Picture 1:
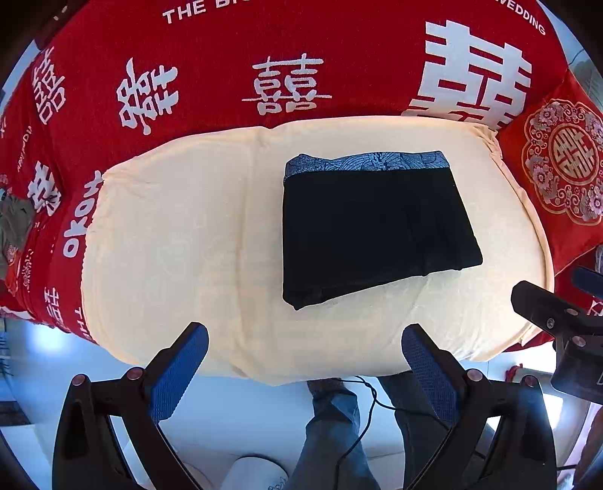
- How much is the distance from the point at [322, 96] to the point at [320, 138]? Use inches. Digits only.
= 3.9
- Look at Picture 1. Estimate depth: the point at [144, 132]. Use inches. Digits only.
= 17.6
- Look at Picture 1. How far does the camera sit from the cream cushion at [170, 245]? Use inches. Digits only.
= 16.1
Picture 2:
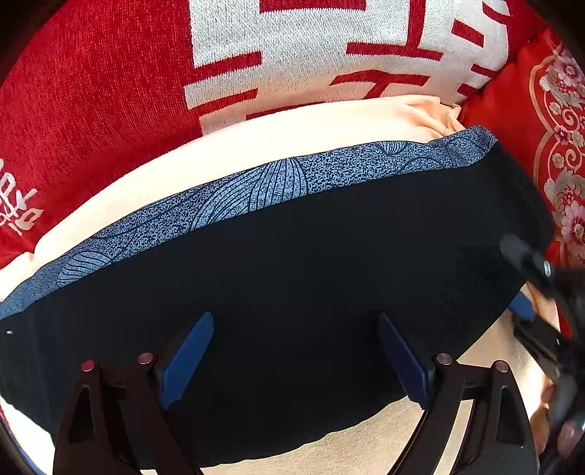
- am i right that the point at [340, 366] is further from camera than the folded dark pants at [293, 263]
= nope
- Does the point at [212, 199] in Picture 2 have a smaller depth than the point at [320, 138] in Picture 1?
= yep
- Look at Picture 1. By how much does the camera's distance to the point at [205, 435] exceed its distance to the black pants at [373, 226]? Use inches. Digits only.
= 15.7
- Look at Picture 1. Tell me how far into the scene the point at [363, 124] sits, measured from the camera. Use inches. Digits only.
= 17.5
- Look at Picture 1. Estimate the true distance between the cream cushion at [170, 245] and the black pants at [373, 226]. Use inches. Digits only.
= 14.8
